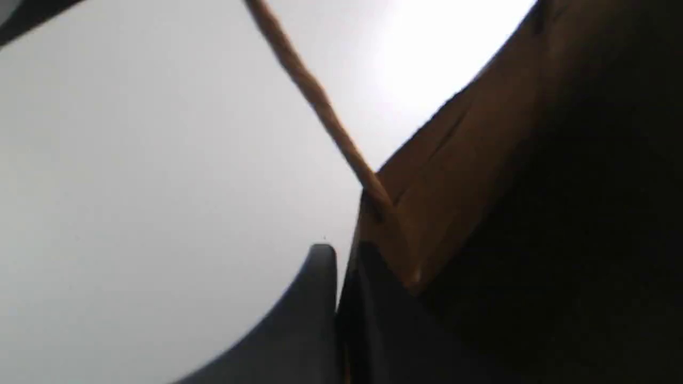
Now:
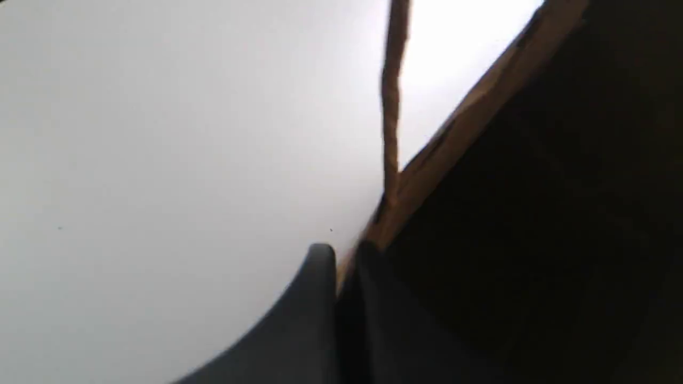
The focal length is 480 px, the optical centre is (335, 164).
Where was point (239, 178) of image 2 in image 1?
[239, 199]
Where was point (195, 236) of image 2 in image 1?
[199, 251]
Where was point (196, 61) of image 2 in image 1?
[200, 96]
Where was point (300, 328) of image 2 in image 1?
on the gripper
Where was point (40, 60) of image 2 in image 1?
[65, 100]
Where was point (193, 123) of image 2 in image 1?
[198, 151]
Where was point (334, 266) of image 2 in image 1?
on the gripper
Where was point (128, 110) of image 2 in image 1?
[141, 141]
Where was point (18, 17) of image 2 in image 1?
[46, 64]
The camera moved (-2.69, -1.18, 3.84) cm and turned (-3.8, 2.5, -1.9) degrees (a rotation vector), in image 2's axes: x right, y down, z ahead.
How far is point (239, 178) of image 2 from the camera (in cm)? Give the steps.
In image 1: (239, 199)
Lens distortion: small
With the camera's turn undone = (239, 199) rotated by (3.8, -2.5, 1.9) degrees = (217, 164)
Shift in x = 217 - 239 = -22 px
Pixels from centre = 217 - 335 = -118 px
Depth = (focal length × move right - pixels from centre × move ahead) / shift = (480 × (-2.69) - (-118) × 3.84) / (-22) = (-1291.2 - (-453.12)) / (-22) = -838.08 / (-22) = 38.1 cm
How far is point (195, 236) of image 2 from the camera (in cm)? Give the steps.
In image 1: (199, 251)
Lens distortion: small
With the camera's turn undone = (199, 251) rotated by (3.8, -2.5, 1.9) degrees = (175, 215)
Shift in y = 215 - 236 = -21 px
Pixels from centre = 215 - 164 = 51 px
Depth = (focal length × move down - pixels from centre × move ahead) / shift = (480 × (-1.18) - 51 × 3.84) / (-21) = (-566.4 - 195.84) / (-21) = -762.24 / (-21) = 36.3 cm
